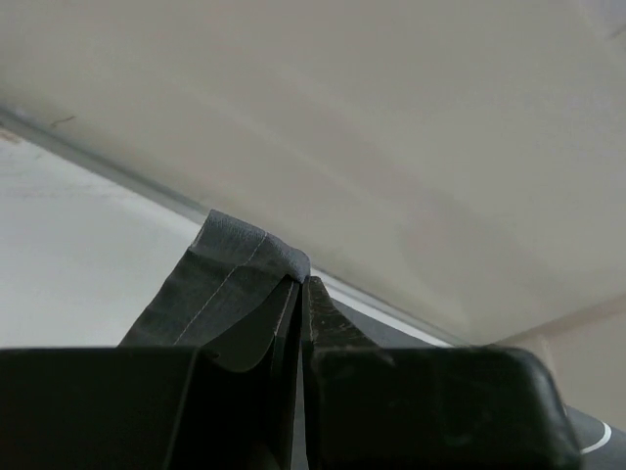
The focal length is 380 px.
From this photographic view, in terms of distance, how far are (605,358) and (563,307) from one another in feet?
0.401

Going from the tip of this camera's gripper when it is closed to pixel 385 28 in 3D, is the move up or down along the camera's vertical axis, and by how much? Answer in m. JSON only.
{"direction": "up", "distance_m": 0.252}

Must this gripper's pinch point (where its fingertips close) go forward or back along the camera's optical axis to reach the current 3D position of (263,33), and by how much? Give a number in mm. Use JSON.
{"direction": "forward", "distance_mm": 293}

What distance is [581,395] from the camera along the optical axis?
2.599 feet

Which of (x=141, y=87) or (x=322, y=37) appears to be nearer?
(x=322, y=37)

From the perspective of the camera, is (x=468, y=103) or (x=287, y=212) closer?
(x=468, y=103)

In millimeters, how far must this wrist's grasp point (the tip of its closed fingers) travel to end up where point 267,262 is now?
21

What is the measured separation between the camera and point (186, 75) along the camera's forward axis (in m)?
0.492

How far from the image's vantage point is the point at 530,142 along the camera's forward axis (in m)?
0.521

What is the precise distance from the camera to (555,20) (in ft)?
1.329

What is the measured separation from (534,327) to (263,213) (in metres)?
0.701

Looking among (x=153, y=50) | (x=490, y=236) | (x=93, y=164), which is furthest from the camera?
(x=490, y=236)

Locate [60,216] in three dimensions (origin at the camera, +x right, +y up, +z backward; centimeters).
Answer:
(-35.6, 3.3, -52.8)

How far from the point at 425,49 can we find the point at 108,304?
51.5 centimetres

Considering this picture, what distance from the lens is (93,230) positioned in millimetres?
547

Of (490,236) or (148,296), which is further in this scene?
(490,236)

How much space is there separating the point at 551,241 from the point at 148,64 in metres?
0.695

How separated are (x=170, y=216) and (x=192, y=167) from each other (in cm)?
9.0

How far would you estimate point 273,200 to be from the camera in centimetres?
65.2

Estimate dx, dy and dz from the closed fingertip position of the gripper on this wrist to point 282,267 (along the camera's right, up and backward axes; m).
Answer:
(-0.008, 0.005, -0.008)

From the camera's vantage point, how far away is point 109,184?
594mm

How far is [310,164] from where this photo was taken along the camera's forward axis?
58.5cm

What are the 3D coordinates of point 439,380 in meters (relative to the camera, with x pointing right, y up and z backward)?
(0.010, -0.012, -0.032)

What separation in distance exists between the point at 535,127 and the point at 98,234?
624 millimetres

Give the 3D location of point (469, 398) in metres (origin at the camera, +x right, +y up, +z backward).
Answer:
(0.013, -0.013, -0.031)

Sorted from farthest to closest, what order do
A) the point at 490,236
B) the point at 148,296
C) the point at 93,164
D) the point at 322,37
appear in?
the point at 490,236, the point at 93,164, the point at 148,296, the point at 322,37

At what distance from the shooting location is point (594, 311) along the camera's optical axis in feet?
2.703
